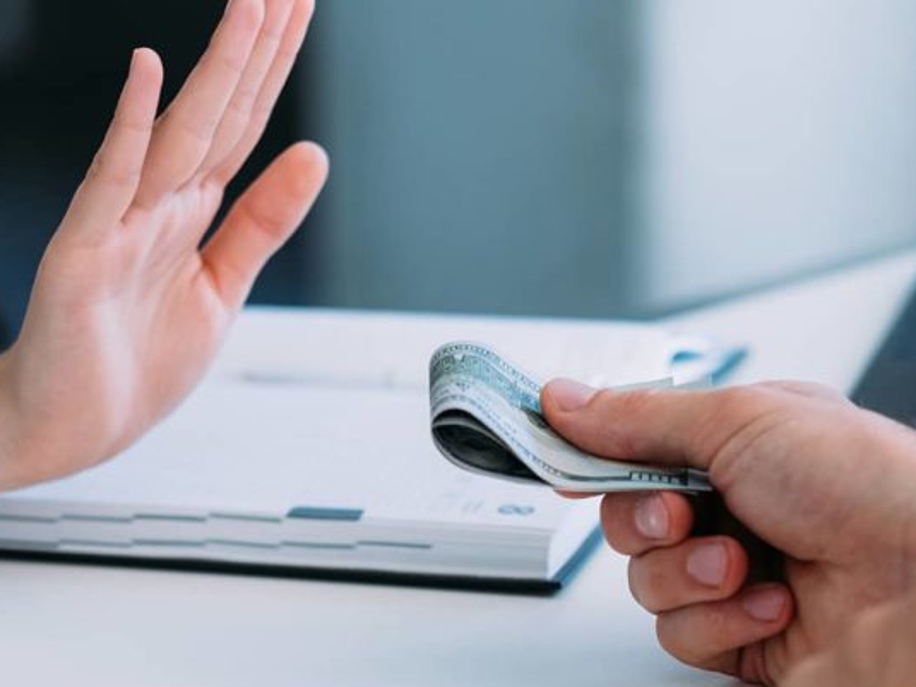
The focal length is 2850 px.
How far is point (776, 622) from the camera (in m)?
0.78
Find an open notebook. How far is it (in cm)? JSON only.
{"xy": [324, 463], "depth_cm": 94.1}
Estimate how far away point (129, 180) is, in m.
0.87
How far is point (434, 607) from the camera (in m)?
0.86
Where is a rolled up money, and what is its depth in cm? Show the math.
Location: (519, 430)
Edges: (430, 386), (711, 489)
Size in the image = sqrt((711 - 430)^2 + (489 - 386)^2) = 299 px
Physical size ≈ 8.1 cm
Depth = focal length * physical size / size in the image = 2850 * 8.1 / 299 = 77.2 cm
